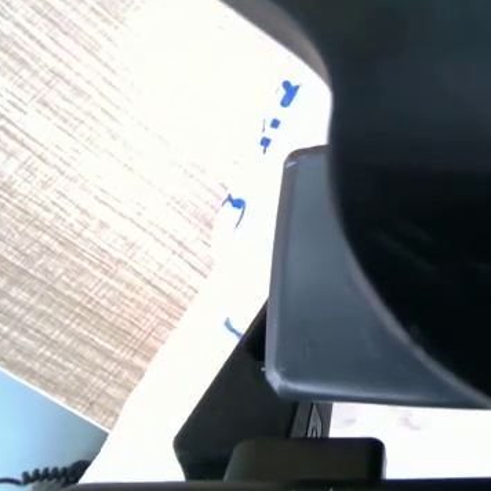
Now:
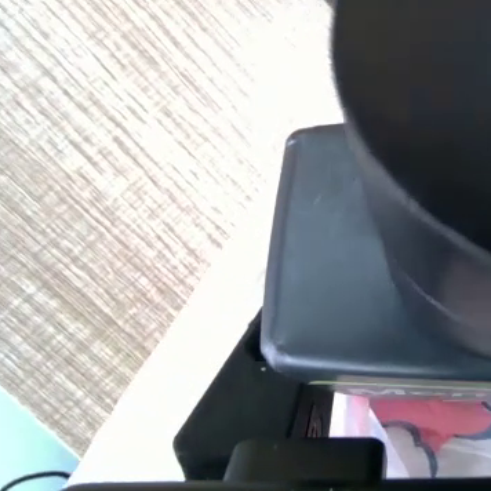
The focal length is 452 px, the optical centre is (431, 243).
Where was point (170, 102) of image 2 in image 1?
[45, 95]
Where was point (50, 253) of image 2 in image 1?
out of view
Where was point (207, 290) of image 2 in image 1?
[101, 239]
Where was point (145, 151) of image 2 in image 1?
[30, 135]
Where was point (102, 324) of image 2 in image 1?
[16, 274]
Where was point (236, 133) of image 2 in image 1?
[107, 115]
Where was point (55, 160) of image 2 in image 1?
out of view
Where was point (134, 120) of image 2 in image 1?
[15, 111]
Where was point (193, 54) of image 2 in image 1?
[59, 54]
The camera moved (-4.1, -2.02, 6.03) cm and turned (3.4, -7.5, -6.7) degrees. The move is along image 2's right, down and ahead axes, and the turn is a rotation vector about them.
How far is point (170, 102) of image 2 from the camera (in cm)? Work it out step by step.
In image 1: (45, 95)
Lens distortion: too large to triangulate
Depth by eye: about 15.1 cm
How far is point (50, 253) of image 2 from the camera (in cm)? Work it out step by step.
In image 1: out of view, so can't triangulate
Depth by eye: about 14.1 cm
